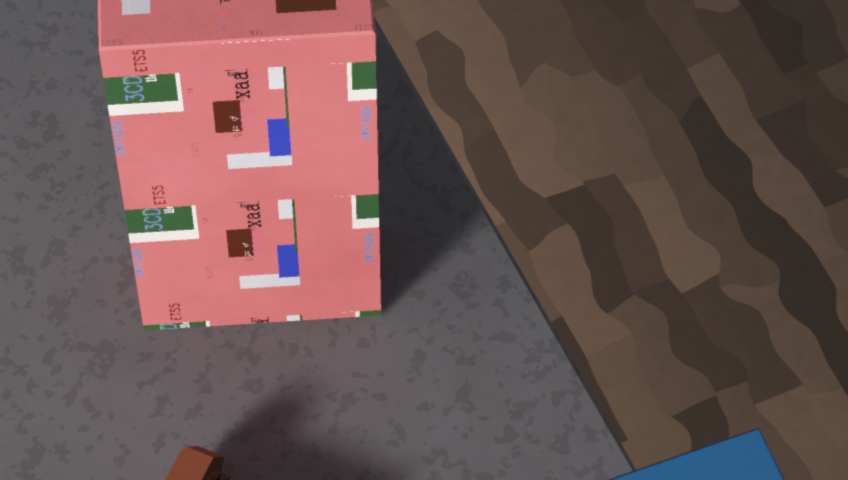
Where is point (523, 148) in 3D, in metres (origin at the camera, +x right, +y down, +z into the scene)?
(0.066, -0.061, 2.001)

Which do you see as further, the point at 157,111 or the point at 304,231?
the point at 304,231

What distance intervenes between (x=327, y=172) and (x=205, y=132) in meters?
0.05

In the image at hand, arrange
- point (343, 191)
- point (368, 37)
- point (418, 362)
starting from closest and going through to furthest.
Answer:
point (368, 37) → point (343, 191) → point (418, 362)

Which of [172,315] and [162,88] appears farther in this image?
[172,315]

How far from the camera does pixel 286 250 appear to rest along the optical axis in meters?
1.03

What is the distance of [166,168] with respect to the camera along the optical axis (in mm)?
982

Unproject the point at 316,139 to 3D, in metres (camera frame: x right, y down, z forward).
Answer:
(-0.035, -0.033, 0.974)

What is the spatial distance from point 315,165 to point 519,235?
3.230 ft

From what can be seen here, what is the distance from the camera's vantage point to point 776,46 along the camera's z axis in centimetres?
204.3

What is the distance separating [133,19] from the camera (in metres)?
0.93

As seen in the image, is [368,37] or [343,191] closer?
[368,37]

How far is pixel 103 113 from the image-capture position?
1122 millimetres

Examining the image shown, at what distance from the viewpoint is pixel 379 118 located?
1.12 m

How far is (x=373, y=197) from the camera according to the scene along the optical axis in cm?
100.7

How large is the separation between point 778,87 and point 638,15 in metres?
0.11

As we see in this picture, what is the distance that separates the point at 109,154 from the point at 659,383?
851 millimetres

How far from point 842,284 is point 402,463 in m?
0.94

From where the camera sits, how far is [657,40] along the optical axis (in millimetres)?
2045

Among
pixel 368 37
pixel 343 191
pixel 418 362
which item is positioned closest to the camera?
pixel 368 37

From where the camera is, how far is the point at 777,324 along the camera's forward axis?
1.93m

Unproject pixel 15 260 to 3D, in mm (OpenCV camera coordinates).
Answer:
(-148, 7, 1089)

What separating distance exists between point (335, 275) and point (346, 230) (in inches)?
1.20
